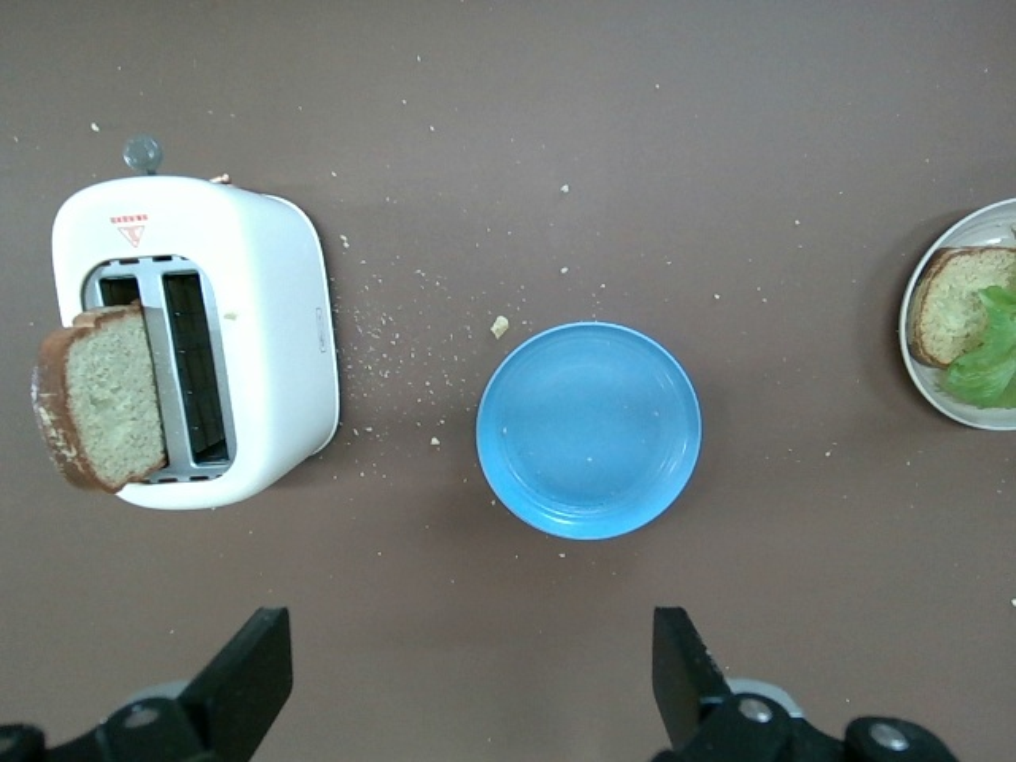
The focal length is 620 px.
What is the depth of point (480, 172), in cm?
52.8
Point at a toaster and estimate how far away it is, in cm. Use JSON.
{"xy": [272, 318], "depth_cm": 41.3}
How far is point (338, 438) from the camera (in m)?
0.571
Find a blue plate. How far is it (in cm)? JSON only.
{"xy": [589, 429], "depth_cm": 55.9}
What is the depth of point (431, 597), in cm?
59.8
